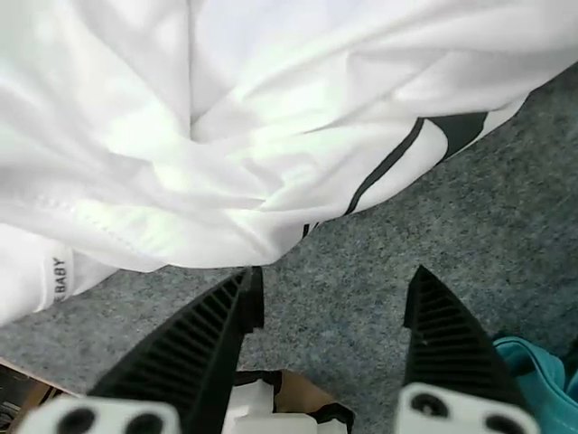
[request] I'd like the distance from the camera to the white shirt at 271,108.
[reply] 11.6cm.
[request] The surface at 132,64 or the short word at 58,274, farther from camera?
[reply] The short word at 58,274.
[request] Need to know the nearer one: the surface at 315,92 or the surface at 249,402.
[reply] The surface at 315,92.
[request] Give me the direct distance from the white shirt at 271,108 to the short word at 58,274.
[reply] 8.8cm.
